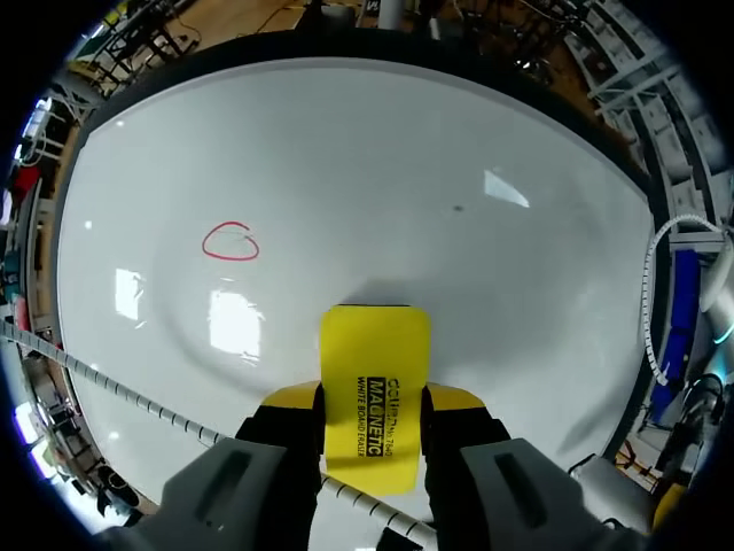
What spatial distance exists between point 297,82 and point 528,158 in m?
0.183

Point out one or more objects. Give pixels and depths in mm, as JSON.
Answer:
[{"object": "whiteboard", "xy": [460, 139], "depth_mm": 137}, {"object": "yellow eraser", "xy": [374, 344], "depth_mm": 95}]

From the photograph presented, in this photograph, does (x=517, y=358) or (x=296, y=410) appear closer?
(x=296, y=410)

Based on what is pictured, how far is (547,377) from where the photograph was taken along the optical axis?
149 millimetres

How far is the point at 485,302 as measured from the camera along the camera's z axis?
0.466 ft

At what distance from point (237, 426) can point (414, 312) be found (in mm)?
155

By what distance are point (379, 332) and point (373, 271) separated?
4.8cm

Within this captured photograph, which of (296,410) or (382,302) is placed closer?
(296,410)

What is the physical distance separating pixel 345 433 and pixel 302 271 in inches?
3.50

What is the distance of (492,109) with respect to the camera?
137 millimetres

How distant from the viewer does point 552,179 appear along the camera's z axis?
0.467ft

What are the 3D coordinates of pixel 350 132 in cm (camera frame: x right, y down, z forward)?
(-1.4, -9.4, 13.2)

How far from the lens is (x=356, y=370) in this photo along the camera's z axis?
9.3 centimetres

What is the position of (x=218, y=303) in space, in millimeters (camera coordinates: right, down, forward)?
(-99, 14, 131)

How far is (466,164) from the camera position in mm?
138

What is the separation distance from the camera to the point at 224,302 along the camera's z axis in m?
0.132

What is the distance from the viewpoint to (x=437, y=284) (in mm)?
139
